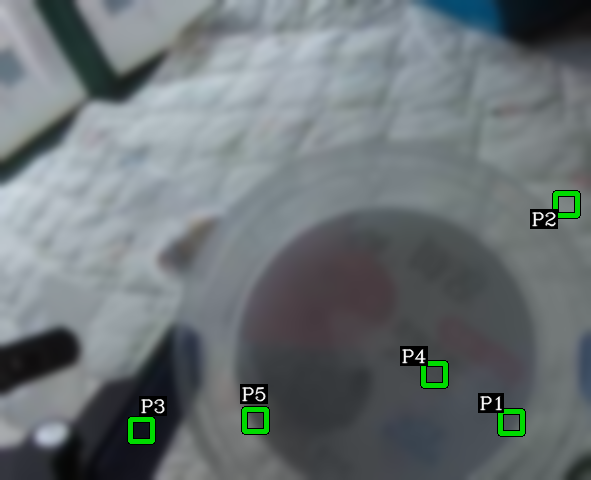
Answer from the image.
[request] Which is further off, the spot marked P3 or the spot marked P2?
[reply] The spot marked P2.
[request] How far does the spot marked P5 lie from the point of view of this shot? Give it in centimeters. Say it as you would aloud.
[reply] Ten centimetres.
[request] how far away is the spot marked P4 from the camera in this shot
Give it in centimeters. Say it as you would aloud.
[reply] Ten centimetres.
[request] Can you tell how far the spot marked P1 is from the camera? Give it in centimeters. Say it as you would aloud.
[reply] Nine centimetres.
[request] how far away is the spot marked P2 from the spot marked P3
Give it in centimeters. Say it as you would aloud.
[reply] Twenty-six centimetres.
